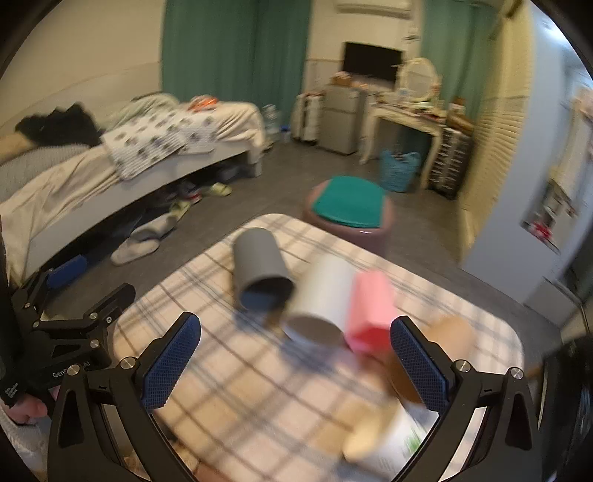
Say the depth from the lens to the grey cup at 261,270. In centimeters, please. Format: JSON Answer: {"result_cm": 25.3}
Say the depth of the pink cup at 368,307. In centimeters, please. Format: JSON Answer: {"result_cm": 23.8}
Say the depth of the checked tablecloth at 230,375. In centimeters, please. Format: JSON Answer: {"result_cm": 22.1}
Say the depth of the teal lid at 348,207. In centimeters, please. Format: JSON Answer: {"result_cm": 60.3}
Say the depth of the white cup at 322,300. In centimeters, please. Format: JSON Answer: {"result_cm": 23.0}
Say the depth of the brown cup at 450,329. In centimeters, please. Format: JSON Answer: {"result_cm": 19.6}
